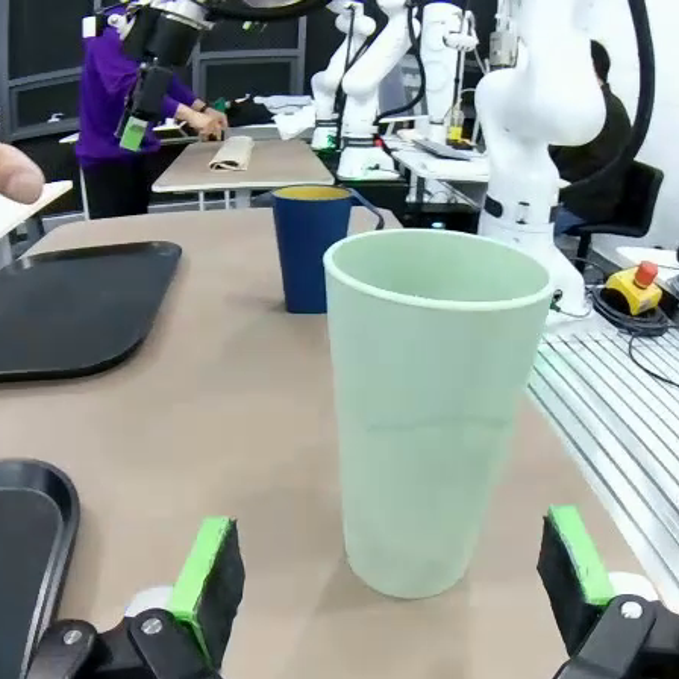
Operator: How much is the width of the tall pale-green tumbler? Reply in plain English.
Robot: The width of the tall pale-green tumbler is 6.9 cm.
Operator: Estimate the distance that separates the dark-blue mug at x=311, y=212 and the tall pale-green tumbler at x=437, y=317. Reply in plain English.
Robot: In the real scene, the dark-blue mug at x=311, y=212 and the tall pale-green tumbler at x=437, y=317 are separated by 34.0 cm, point to point.
Operator: How far off is the dark-blue mug from whoever took this picture? Reply in plain English.
Robot: The distance from the camera to the dark-blue mug is 47.3 cm.
Operator: How far does the camera sit from the tall pale-green tumbler? Reply in plain English.
Robot: The scene depth at the tall pale-green tumbler is 16.8 cm.
